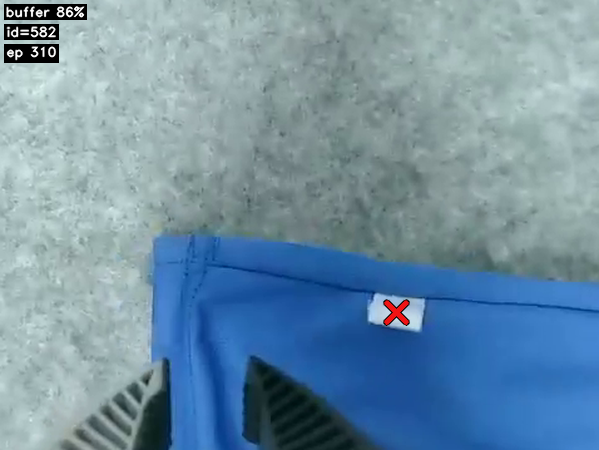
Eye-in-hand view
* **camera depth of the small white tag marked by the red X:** 15.5cm
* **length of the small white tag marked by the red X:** 1.5cm
